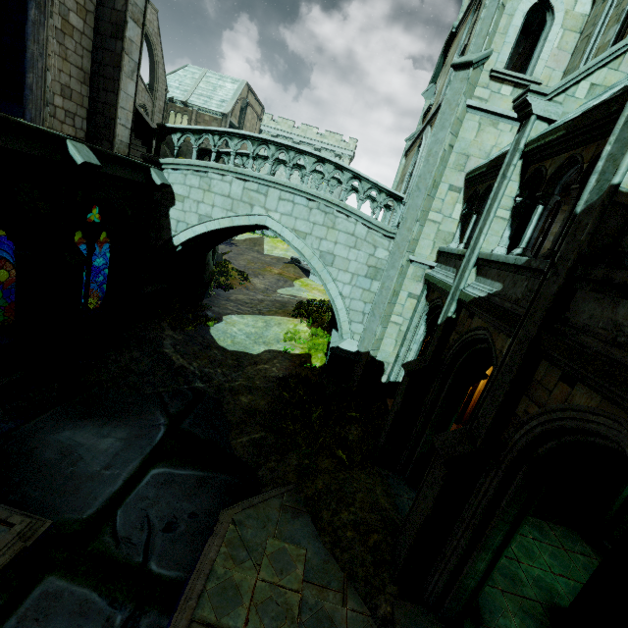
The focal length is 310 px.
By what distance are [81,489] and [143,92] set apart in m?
40.8

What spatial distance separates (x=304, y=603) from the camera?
5.20 m

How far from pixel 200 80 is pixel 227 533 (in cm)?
5558

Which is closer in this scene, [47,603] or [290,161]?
[47,603]

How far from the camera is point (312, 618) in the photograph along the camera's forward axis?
16.5ft

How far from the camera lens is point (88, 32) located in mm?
9969

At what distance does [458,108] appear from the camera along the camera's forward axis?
30.2 feet

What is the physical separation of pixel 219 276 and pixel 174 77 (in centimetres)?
3971

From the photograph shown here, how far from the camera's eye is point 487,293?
6422mm

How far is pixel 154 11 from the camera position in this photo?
104 ft

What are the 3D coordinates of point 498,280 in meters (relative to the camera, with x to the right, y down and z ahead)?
(3.71, -0.68, 6.30)

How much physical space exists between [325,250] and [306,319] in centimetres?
667

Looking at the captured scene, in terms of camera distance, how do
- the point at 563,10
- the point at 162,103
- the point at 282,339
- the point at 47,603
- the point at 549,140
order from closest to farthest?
the point at 47,603
the point at 549,140
the point at 563,10
the point at 282,339
the point at 162,103

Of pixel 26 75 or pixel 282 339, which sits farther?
pixel 282 339

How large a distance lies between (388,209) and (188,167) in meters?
8.11

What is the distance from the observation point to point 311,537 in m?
6.37

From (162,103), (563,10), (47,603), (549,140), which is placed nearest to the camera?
(47,603)

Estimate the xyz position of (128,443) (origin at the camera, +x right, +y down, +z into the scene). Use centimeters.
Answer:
(-455, 316, 768)

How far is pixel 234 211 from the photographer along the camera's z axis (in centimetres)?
1117

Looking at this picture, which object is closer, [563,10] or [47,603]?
[47,603]

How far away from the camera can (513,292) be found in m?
5.67

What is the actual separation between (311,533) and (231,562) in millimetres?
1694

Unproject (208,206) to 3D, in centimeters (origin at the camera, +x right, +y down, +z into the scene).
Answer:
(-377, -384, 1122)
